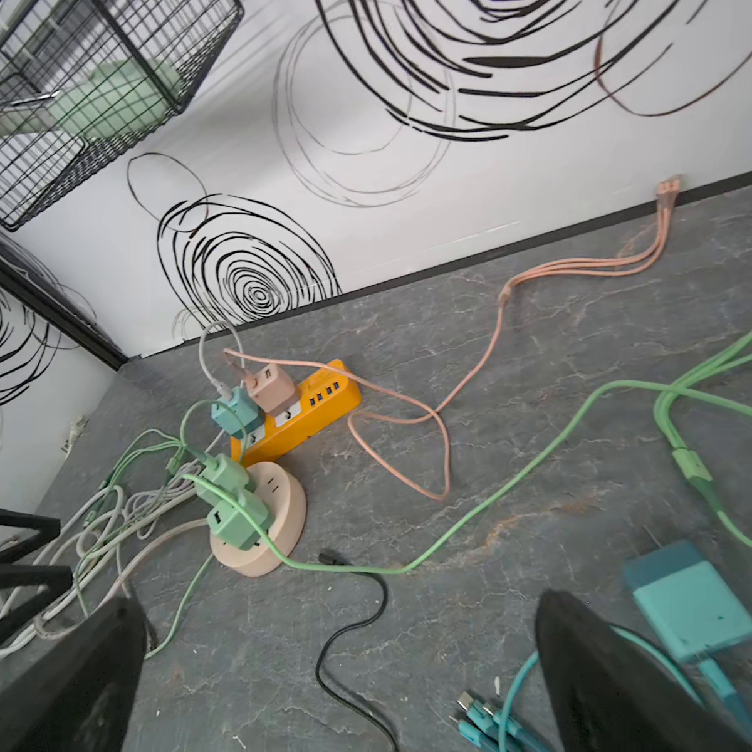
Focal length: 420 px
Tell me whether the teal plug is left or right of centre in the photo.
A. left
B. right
B
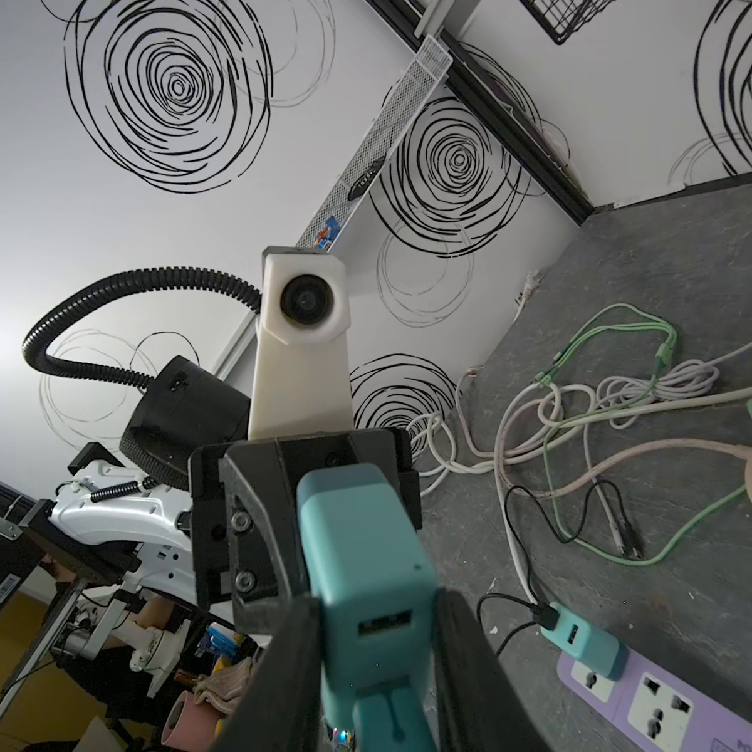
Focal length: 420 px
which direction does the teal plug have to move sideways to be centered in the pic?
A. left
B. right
A
